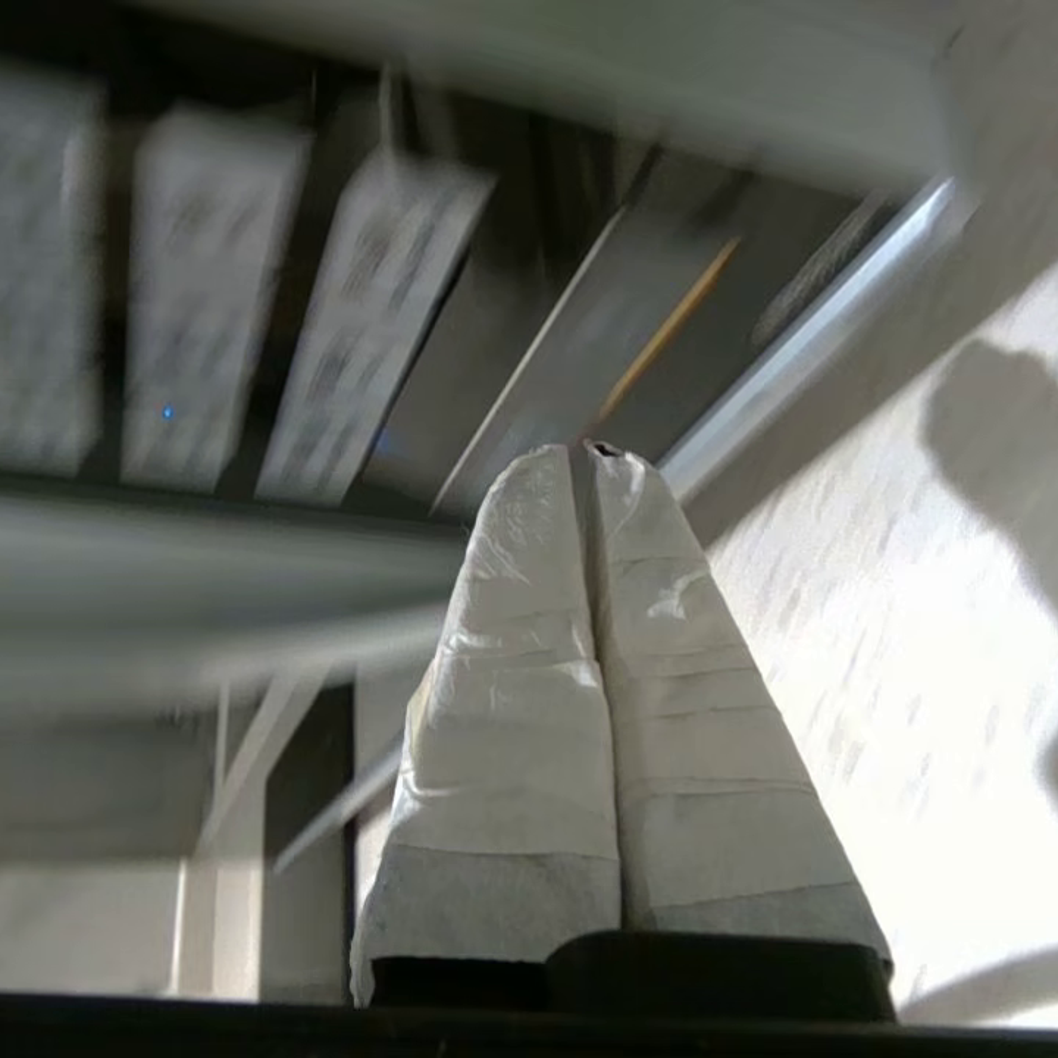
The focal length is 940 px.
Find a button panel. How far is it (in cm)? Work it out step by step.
Position in the image: (202, 294)
Endpoints: (131, 283), (268, 317)
Size in the image = √((268 - 131)² + (317 - 283)²) = 141 px
Physical size ≈ 1.6 cm
Distance from the camera = focal length · physical size / size in the image = 940 · 1.6 / 141 = 10.7 cm
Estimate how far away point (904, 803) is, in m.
0.146
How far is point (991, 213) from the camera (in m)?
0.142
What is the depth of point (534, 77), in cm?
9.2
